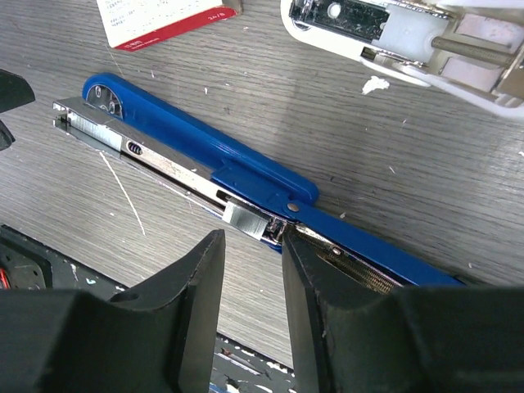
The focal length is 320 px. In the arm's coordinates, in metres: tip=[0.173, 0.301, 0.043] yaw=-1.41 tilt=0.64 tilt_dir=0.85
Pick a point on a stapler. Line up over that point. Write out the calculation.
Stapler: pixel (241, 186)
Going straight down, the gripper lands at: (253, 237)
Error right in the picture ≈ -0.011 m
Error up in the picture ≈ 0.022 m
Picture right, in the arm's axes = (cos(yaw), sin(yaw)) = (cos(-1.41), sin(-1.41)) = (0.160, -0.987)
Picture up, in the arm's axes = (-sin(yaw), cos(yaw)) = (0.987, 0.160)
Move = error right * picture right + error up * picture up = -0.011 * (0.160, -0.987) + 0.022 * (0.987, 0.160) = (0.020, 0.014) m
New position = tip + move = (0.173, 0.301) + (0.020, 0.014) = (0.193, 0.315) m
Distance to move = sqrt(0.020^2 + 0.014^2) = 0.024 m
Lined up before moving (within 0.02 m)? 0.024 >= 0.02, so no
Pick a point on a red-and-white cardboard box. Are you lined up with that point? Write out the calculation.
Red-and-white cardboard box: pixel (135, 24)
Going straight down, the gripper lands at: (253, 237)
Error right in the picture ≈ -0.065 m
Error up in the picture ≈ 0.093 m
Picture right, in the arm's axes = (cos(yaw), sin(yaw)) = (cos(-1.41), sin(-1.41)) = (0.160, -0.987)
Picture up, in the arm's axes = (-sin(yaw), cos(yaw)) = (0.987, 0.160)
Move = error right * picture right + error up * picture up = -0.065 * (0.160, -0.987) + 0.093 * (0.987, 0.160) = (0.081, 0.079) m
New position = tip + move = (0.173, 0.301) + (0.081, 0.079) = (0.254, 0.380) m
Distance to move = sqrt(0.081^2 + 0.079^2) = 0.113 m
Lined up (within 0.02 m)? 0.113 >= 0.02, so no
